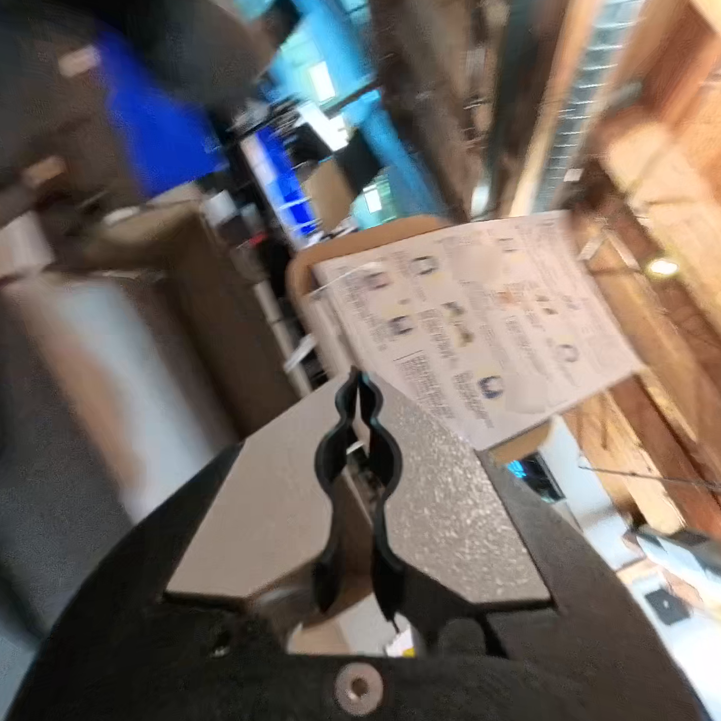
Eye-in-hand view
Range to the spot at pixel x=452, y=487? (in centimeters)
Along the camera's viewing axis, the spot at pixel x=452, y=487 is 8.2 centimeters out.

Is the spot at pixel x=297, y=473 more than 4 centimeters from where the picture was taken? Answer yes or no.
Yes.

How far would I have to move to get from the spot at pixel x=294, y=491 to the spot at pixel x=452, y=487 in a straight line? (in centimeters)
Measured in 3D, the distance from the spot at pixel x=294, y=491 to the spot at pixel x=452, y=487 is 3.2 centimeters.

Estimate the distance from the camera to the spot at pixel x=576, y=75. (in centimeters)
The z-distance from the camera to the spot at pixel x=576, y=75 is 276.2 centimeters.

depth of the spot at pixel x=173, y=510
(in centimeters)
From the viewpoint of this photo, the spot at pixel x=173, y=510 is 7.6 centimeters away.

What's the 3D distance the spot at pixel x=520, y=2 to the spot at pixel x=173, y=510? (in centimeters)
The estimated distance from the spot at pixel x=173, y=510 to the spot at pixel x=520, y=2 is 348.1 centimeters.

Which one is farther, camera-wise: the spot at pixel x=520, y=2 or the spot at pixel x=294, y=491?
Of the spot at pixel x=520, y=2 and the spot at pixel x=294, y=491, the more distant from the viewpoint is the spot at pixel x=520, y=2.

